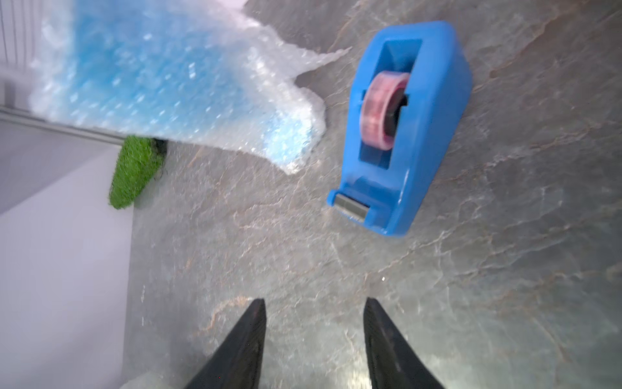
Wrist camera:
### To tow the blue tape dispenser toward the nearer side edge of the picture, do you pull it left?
no

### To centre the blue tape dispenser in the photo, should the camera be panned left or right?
right

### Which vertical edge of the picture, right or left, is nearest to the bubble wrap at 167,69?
left

